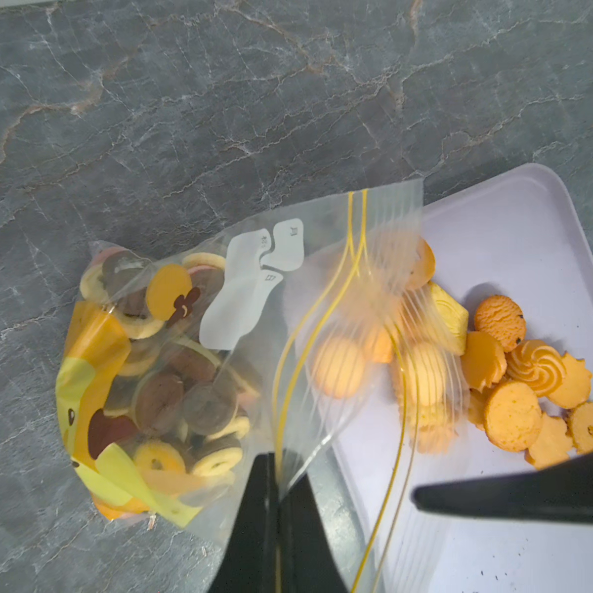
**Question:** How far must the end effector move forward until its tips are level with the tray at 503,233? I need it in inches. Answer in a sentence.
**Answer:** Ignoring sideways offset, the tray at 503,233 is ahead of the fingertips along the gripper's pointing direction by 8.2 inches.

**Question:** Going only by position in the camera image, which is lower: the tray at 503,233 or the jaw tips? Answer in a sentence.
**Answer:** The jaw tips are lower in the camera image.

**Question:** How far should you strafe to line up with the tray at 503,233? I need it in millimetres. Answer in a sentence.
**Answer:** The left/right displacement of the tray at 503,233 relative to the tool tip is 192 millimetres to the right.

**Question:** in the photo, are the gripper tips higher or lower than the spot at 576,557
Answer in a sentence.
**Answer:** In the photo, the gripper tips appear higher than the spot at 576,557.

